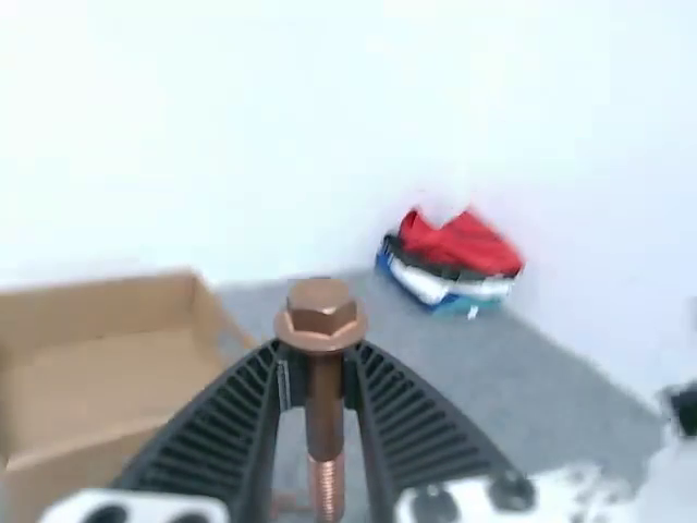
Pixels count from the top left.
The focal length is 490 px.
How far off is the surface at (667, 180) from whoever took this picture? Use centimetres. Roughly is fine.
60 cm
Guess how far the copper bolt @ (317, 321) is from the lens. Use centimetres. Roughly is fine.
11 cm
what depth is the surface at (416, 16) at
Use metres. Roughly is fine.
0.64 m
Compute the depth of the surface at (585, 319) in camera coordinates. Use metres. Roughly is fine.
0.70 m
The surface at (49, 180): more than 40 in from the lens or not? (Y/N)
N
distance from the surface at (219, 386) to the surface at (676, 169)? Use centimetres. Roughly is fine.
66 cm
